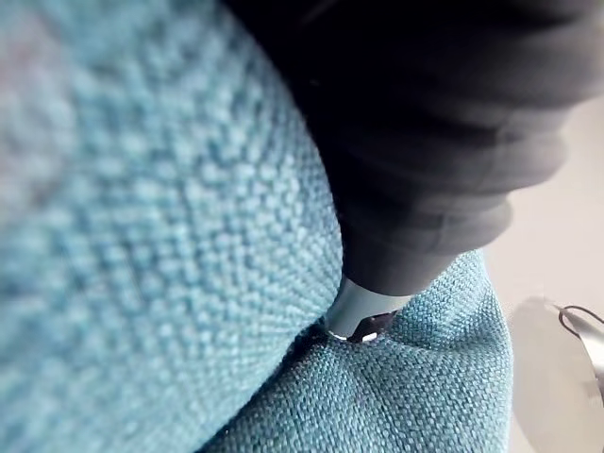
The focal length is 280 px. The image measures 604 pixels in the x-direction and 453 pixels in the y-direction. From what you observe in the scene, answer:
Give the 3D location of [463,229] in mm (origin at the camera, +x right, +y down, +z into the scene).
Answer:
(36, -1, 68)

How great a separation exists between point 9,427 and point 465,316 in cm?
10.8

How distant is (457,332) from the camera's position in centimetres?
9.0

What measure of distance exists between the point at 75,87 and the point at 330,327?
0.252ft

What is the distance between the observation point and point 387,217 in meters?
0.07

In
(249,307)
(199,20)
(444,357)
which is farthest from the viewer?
(444,357)

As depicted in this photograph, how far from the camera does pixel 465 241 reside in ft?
0.23

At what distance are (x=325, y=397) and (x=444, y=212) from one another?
0.06 metres

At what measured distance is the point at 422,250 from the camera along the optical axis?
0.07 m

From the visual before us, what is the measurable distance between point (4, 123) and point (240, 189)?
1.29 inches

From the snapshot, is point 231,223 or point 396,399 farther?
point 396,399

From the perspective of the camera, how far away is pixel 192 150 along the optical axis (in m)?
0.05

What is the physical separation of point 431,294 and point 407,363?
2.1cm

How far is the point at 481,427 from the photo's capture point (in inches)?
2.90

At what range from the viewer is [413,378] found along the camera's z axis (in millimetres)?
80

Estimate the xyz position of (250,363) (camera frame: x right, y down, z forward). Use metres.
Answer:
(-0.014, 0.031, 0.068)

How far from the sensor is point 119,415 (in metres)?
0.05

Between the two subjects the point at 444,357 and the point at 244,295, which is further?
the point at 444,357

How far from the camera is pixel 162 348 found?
0.06m

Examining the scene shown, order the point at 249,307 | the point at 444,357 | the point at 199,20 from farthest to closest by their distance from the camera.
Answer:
1. the point at 444,357
2. the point at 249,307
3. the point at 199,20

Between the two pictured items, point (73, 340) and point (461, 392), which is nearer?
point (73, 340)

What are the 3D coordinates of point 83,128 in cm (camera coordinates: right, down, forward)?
(-3.5, -1.7, 4.5)
